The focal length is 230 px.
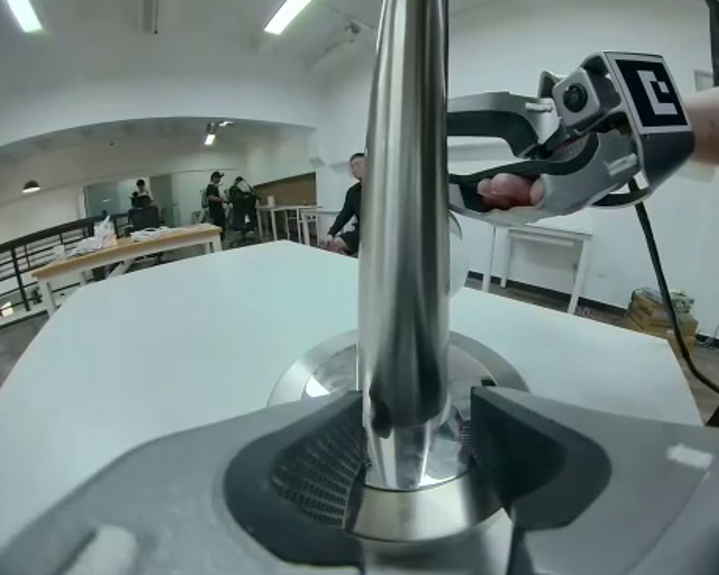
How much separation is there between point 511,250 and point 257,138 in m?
6.619

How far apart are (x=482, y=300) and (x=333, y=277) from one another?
0.810 feet

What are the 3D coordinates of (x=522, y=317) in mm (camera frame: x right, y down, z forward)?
(185, 38, 228)

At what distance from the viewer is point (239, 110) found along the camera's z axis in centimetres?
287.0

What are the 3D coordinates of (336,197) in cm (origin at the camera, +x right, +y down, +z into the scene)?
(-42.1, -153.1, 392.9)

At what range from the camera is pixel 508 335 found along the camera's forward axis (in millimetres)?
208

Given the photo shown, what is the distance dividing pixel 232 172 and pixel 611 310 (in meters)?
7.733

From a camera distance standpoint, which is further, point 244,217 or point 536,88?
point 244,217

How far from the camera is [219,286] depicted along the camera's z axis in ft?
1.305

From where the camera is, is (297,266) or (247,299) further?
(297,266)

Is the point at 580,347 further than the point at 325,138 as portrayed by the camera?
No

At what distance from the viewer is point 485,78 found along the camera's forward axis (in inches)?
61.83

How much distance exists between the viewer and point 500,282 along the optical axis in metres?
2.161

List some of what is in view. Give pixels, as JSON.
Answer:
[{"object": "lamp post", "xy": [407, 194]}]

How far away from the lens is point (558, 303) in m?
1.702

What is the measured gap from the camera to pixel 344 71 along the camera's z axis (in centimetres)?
292.0

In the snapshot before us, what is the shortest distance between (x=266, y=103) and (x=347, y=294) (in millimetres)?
4145

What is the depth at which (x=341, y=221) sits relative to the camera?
221.5 cm
